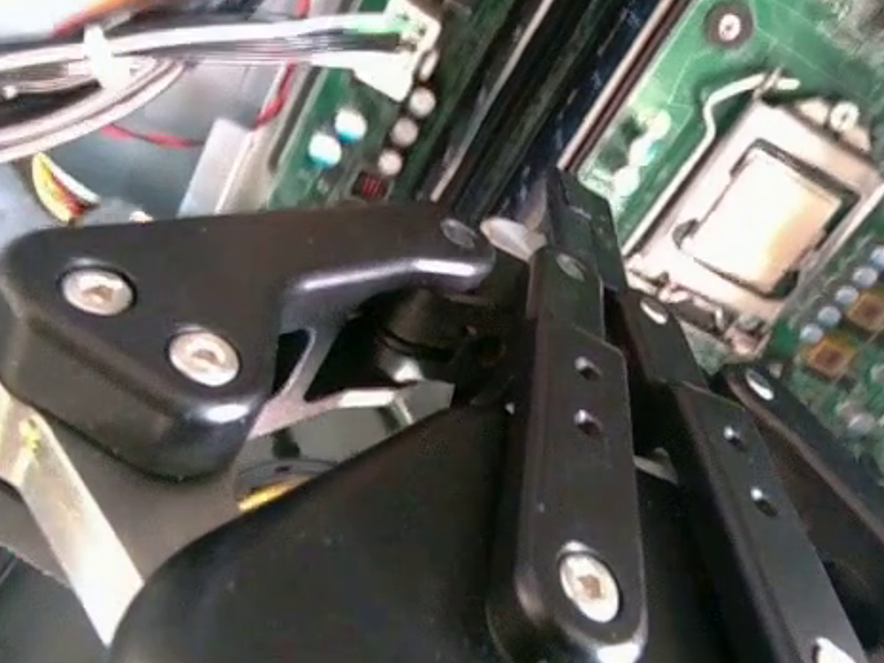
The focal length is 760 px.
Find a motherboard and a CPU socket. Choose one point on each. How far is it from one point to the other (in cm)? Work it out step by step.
Motherboard: pixel (835, 92), depth ≈ 19.1 cm
CPU socket: pixel (763, 206), depth ≈ 20.0 cm
Gap in the image plane ≈ 3.3 cm
Depth gap = 20.0 - 19.1 = 0.9 cm
Total distance = √(gap in the image plane² + depth gap²) = √(3.3² + 0.9²) = 3.4 cm
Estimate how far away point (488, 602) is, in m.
0.066
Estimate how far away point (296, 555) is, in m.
0.063
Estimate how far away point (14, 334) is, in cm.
6.9
